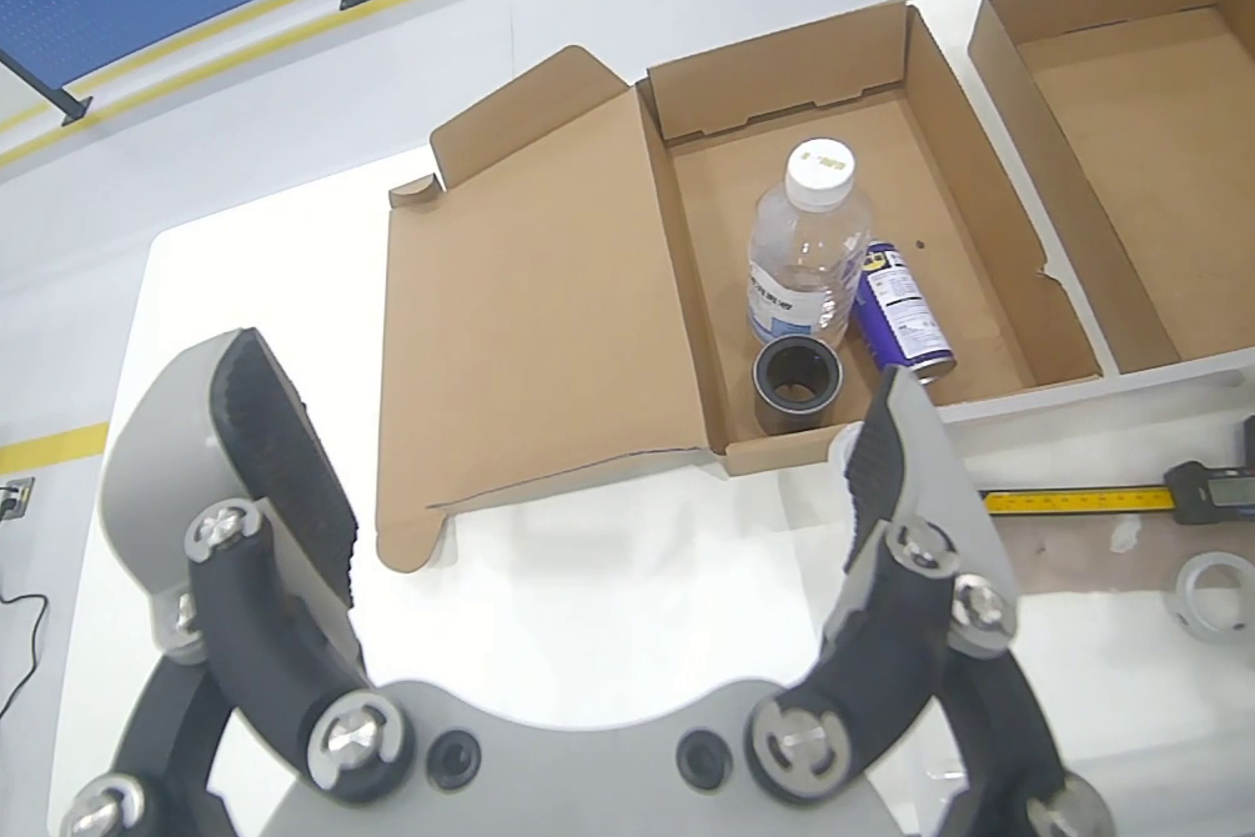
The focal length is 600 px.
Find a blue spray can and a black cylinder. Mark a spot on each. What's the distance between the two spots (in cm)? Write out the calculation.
Blue spray can: pixel (903, 309), depth ≈ 37.5 cm
Black cylinder: pixel (797, 389), depth ≈ 37.2 cm
Offset in the image plane ≈ 8.5 cm
Depth offset = 37.5 - 37.2 = 0.3 cm
Total distance = sqrt(offset in the image plane^2 + depth offset^2) = sqrt(8.5^2 + 0.3^2) = 8.5 cm
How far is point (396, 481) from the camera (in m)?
0.47
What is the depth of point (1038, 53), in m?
0.47
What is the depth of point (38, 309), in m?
2.06
